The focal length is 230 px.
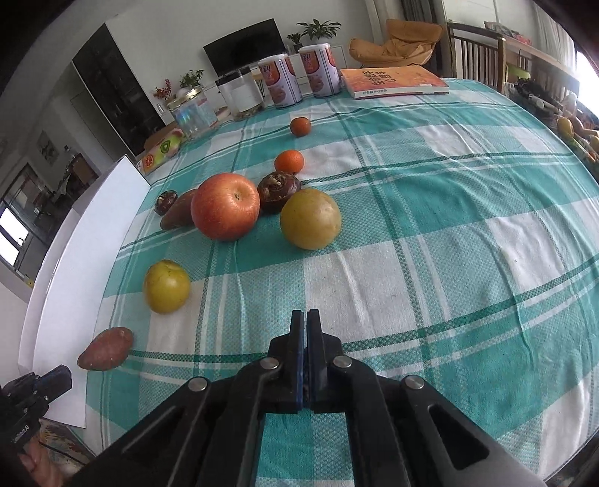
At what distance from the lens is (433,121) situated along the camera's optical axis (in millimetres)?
256

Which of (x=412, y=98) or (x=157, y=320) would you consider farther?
(x=412, y=98)

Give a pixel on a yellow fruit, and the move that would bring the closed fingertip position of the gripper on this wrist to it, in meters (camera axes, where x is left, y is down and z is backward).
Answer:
(310, 218), offset (-0.004, -0.065, -0.037)

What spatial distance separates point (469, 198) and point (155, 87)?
131.82 inches

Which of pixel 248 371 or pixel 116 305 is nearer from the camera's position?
pixel 248 371

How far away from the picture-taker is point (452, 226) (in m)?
0.168

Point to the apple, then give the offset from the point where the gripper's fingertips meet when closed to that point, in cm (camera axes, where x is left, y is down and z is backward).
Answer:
[225, 211], offset (6.7, -7.6, -5.6)

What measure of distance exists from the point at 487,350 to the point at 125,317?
366 millimetres

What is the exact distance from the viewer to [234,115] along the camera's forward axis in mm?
440

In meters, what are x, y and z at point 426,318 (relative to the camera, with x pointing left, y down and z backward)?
(-0.084, 0.042, -0.138)

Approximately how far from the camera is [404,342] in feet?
0.443

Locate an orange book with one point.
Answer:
(393, 81)

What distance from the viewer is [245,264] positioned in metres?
0.208

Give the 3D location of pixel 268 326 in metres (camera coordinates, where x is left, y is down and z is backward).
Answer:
(0.026, 0.051, -0.166)

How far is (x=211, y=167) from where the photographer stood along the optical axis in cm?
34.2

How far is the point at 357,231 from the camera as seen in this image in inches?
7.59

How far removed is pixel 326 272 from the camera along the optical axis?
0.181 metres

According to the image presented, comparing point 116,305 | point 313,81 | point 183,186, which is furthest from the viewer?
point 313,81

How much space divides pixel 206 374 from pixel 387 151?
29.4 cm

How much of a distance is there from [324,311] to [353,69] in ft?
1.727
